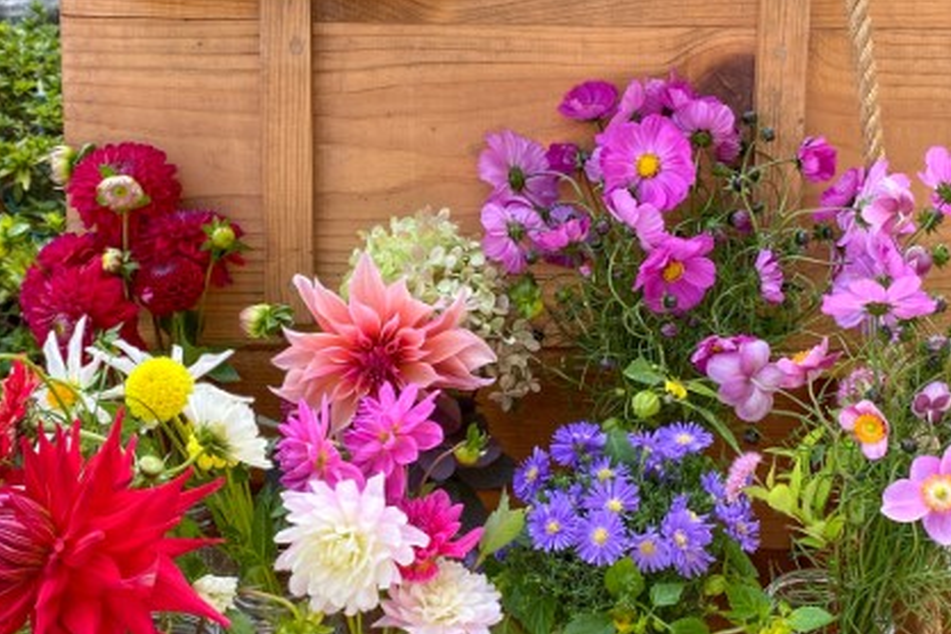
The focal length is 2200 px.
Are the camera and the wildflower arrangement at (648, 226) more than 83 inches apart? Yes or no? No
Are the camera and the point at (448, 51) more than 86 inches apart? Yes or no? No
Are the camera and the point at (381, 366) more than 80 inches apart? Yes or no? No
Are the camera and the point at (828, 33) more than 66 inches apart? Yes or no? No
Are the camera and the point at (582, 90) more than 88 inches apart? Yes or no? No
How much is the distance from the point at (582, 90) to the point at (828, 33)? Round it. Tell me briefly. Estimated: 5 inches.
